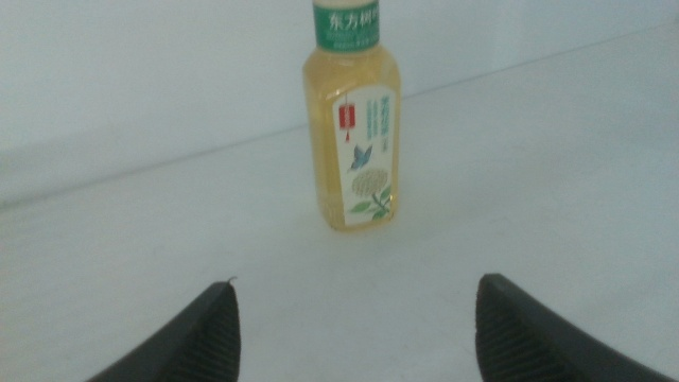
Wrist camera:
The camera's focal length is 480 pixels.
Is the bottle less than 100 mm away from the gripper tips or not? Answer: no
